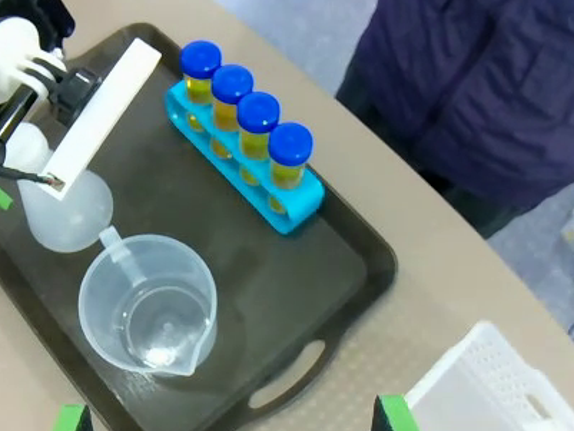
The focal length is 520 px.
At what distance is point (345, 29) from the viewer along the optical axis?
1791mm

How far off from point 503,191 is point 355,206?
9.34 inches

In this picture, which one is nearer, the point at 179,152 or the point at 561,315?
the point at 179,152

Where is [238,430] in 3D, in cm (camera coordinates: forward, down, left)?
(39.1, 17.1, 3.7)

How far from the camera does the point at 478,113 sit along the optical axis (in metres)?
0.533

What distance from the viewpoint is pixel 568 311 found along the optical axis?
1445 millimetres

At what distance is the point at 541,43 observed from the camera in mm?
432

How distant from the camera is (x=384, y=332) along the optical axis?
460mm

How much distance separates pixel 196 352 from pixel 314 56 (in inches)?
60.72

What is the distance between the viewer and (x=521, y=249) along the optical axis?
1.502m

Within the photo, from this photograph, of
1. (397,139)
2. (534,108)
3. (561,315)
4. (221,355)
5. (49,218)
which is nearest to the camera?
(49,218)

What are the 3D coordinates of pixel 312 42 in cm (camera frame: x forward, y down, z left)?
(175.0, -60.3, -9.8)

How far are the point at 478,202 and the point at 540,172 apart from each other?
131mm

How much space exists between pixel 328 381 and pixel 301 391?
51 millimetres

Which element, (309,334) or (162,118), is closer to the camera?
(309,334)

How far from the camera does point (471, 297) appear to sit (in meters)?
0.480

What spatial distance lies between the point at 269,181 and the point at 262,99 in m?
0.072

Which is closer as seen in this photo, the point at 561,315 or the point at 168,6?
the point at 168,6

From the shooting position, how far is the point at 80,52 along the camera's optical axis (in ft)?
1.809

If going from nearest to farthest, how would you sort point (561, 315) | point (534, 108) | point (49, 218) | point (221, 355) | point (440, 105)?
point (49, 218) < point (221, 355) < point (534, 108) < point (440, 105) < point (561, 315)

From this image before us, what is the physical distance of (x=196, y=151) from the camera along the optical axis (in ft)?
1.658

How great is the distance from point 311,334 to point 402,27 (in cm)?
35.2

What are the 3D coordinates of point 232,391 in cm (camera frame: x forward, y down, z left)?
(42.5, 15.0, 4.5)
